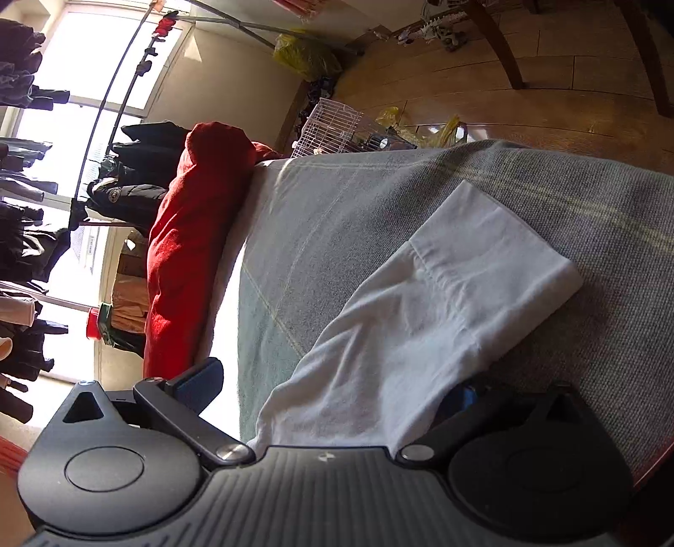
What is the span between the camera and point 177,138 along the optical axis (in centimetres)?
146.3

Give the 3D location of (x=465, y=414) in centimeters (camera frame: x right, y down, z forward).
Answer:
(3.6, 3.2, 7.1)

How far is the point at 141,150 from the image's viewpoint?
1412 millimetres

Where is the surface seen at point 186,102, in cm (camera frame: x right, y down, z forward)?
(-97.7, -131.1, 174.6)

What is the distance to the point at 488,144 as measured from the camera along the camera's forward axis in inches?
5.61

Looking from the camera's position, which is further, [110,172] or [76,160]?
[76,160]

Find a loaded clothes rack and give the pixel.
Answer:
[25,211]

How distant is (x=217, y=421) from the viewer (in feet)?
1.202

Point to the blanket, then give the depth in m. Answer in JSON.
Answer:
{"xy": [590, 202], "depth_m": 0.089}

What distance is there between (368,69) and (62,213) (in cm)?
226.7

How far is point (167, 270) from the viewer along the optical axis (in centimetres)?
53.8

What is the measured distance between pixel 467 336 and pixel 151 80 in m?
2.446

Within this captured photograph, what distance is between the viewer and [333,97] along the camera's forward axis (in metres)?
1.596

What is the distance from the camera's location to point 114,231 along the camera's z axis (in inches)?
73.85

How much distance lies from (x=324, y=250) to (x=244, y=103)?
7.188 ft

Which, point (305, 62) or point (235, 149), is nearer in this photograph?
point (235, 149)

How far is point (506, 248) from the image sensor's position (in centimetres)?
11.5

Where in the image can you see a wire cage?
(333, 131)

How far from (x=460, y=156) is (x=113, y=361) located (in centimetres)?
283.0

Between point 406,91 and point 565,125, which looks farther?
point 406,91
